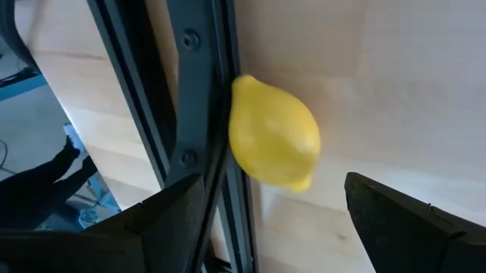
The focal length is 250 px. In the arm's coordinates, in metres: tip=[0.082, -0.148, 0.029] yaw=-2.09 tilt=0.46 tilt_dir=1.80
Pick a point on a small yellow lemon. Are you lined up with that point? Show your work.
Small yellow lemon: pixel (274, 142)
Where the gripper would land: (269, 178)
Error right in the image ≈ 0.000 m
Error up in the image ≈ 0.017 m
Image right, in the arm's axes = (cos(yaw), sin(yaw)) = (cos(-2.09), sin(-2.09)) = (-0.496, -0.868)
Image up, in the arm's axes = (-sin(yaw), cos(yaw)) = (0.868, -0.496)
Move = error right · image right + error up · image up = 0.000 · (-0.496, -0.868) + 0.017 · (0.868, -0.496) = (0.015, -0.008) m
New position = tip + move = (0.082, -0.148) + (0.015, -0.008) = (0.097, -0.156) m
Distance to move = √(0.015² + (-0.008)²) = 0.017 m
Lined up (within 0.02 m)? 0.017 < 0.02, so yes
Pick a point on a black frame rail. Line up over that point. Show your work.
Black frame rail: pixel (199, 114)
Where the gripper would land: (269, 178)
Error right in the image ≈ -0.033 m
Error up in the image ≈ 0.026 m
Image right, in the arm's axes = (cos(yaw), sin(yaw)) = (cos(-2.09), sin(-2.09)) = (-0.496, -0.868)
Image up, in the arm's axes = (-sin(yaw), cos(yaw)) = (0.868, -0.496)
Move = error right · image right + error up · image up = -0.033 · (-0.496, -0.868) + 0.026 · (0.868, -0.496) = (0.039, 0.016) m
New position = tip + move = (0.082, -0.148) + (0.039, 0.016) = (0.121, -0.132) m
Distance to move = √(0.039² + 0.016²) = 0.042 m
Lined up already (within 0.02 m)? 0.042 ≥ 0.02, so no
